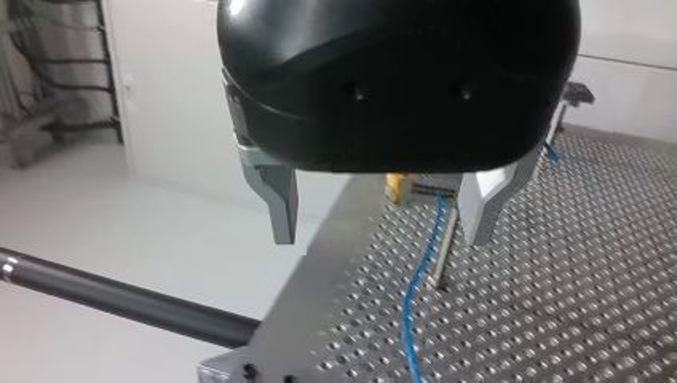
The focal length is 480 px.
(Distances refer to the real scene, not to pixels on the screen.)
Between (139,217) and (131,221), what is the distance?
27mm

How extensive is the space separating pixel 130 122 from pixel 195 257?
1.907ft

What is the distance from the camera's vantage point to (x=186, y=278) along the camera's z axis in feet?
4.618

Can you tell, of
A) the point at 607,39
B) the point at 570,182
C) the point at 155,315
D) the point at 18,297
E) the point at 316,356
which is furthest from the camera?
the point at 18,297

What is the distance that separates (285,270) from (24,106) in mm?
1192

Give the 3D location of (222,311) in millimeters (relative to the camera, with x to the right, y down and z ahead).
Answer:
(-109, 95, 435)

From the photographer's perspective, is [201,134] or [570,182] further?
[201,134]

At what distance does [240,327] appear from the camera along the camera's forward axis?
0.420m

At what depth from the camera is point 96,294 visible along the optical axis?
0.442 m

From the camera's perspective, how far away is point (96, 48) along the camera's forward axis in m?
1.839

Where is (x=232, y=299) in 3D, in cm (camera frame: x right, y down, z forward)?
(-31.2, 25.9, 135.6)

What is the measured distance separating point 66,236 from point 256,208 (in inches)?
23.60

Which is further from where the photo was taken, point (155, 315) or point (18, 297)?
point (18, 297)

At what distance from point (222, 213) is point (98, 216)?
40.0 cm

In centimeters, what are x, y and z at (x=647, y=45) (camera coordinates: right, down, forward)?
(72.8, -38.7, 116.6)

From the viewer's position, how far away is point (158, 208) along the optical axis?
5.523 feet

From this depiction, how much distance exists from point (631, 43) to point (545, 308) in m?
1.017

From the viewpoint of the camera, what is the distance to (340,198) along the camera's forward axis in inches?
22.43

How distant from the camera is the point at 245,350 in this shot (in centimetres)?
36.6

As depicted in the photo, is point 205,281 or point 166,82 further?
point 166,82

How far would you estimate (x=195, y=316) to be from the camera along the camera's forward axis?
0.429 metres

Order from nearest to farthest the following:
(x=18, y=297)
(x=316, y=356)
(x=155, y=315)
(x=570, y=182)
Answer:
(x=316, y=356) < (x=155, y=315) < (x=570, y=182) < (x=18, y=297)

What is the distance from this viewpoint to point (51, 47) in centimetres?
182.8
